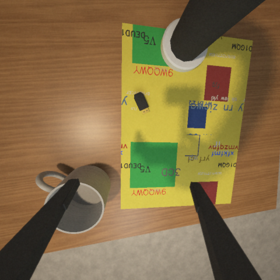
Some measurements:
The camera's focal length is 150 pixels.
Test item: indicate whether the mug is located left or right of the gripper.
Left.

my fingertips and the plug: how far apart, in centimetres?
Roughly 20 cm.

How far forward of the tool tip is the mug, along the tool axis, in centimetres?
Roughly 12 cm.

